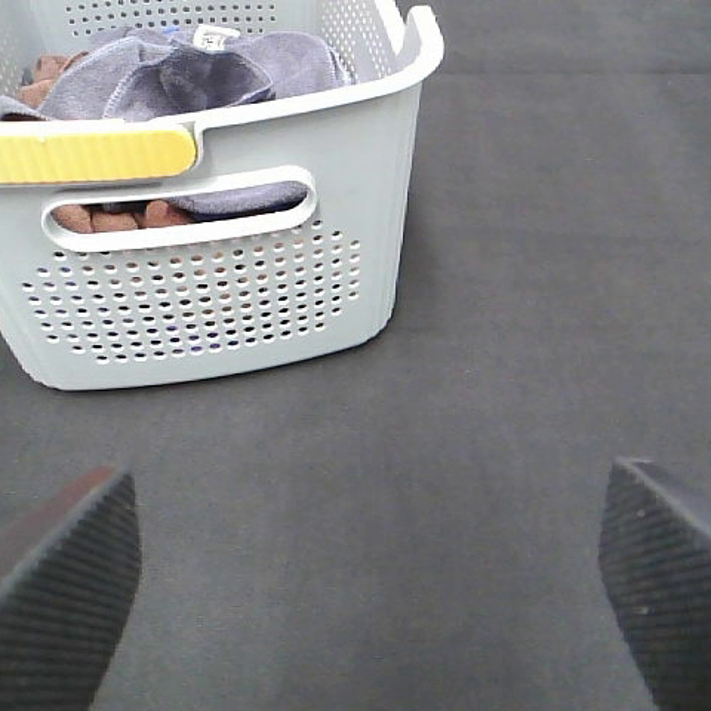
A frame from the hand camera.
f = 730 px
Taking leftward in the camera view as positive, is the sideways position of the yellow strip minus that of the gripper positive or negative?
Positive

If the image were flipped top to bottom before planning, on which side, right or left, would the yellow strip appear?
Left

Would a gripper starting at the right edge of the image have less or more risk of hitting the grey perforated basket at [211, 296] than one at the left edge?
Less

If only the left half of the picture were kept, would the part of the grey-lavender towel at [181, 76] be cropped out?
No

